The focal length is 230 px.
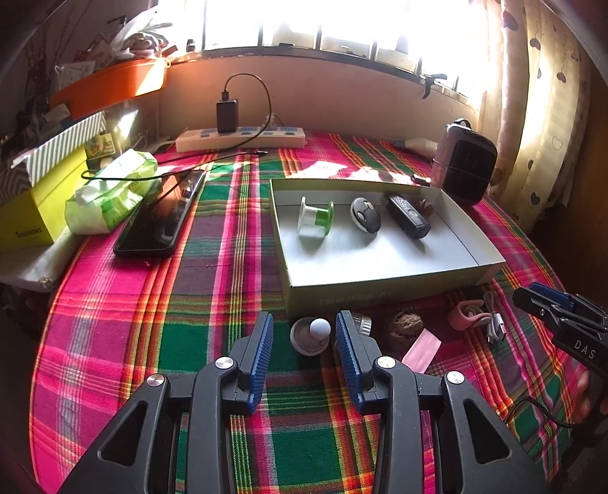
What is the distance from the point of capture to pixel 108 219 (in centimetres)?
19.2

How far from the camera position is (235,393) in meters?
0.068

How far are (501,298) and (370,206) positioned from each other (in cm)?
19.4

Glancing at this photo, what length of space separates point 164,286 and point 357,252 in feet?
0.587

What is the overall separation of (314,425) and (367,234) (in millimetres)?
190

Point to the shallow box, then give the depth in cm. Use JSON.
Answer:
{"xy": [380, 294], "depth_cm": 16.5}

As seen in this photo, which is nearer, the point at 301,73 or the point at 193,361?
the point at 193,361

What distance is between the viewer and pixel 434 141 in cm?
55.7

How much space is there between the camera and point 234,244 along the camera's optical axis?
0.704ft

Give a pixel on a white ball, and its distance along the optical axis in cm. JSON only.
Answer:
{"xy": [321, 328], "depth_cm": 13.2}

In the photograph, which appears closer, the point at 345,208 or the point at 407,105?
the point at 345,208

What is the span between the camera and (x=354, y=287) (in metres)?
0.151

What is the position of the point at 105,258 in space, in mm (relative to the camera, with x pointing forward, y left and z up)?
(181, 208, -1)

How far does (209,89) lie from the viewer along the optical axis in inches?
16.59

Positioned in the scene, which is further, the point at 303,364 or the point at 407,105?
the point at 407,105

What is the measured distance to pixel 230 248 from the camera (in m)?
0.210

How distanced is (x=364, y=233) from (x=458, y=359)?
0.519ft

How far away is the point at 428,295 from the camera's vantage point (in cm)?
18.9

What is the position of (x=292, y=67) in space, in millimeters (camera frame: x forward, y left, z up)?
(418, 28, 449)
